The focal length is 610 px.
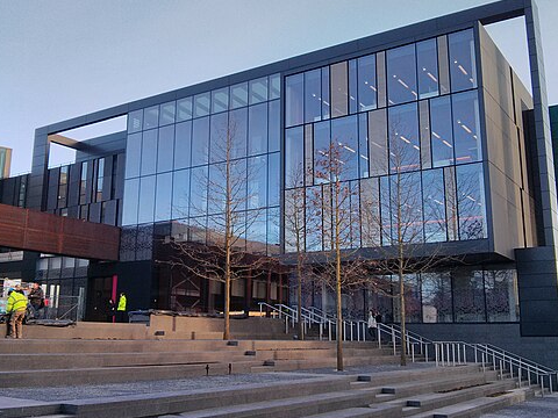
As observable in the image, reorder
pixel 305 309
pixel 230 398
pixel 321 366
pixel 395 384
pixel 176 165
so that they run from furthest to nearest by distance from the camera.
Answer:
pixel 176 165
pixel 305 309
pixel 321 366
pixel 395 384
pixel 230 398

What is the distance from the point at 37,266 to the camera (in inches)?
1751

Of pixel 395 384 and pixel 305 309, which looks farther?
pixel 305 309

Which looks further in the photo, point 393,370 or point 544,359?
point 544,359

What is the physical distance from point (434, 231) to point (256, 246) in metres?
10.6

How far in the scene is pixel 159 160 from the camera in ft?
132

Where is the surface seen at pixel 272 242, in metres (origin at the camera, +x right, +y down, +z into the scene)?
(-0.37, 1.88, 34.45)

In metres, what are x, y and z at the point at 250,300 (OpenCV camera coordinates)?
(-1.73, 5.52, 36.72)

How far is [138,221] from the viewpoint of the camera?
1580 inches

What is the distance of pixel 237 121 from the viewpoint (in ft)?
123

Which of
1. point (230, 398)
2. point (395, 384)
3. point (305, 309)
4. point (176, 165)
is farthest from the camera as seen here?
point (176, 165)

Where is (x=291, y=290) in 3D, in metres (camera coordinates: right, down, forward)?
(0.70, 4.72, 34.99)

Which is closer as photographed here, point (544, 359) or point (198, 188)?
point (544, 359)

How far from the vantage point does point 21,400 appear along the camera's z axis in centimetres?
874

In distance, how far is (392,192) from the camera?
30.1m

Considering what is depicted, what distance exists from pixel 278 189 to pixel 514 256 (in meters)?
13.0

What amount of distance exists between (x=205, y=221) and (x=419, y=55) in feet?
51.8

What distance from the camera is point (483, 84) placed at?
95.1 feet

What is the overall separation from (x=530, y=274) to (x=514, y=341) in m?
3.30

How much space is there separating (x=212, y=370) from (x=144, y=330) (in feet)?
23.7

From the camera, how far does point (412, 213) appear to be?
29362 mm

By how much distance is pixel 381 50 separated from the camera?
106 ft

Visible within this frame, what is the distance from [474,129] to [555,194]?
22.7 ft
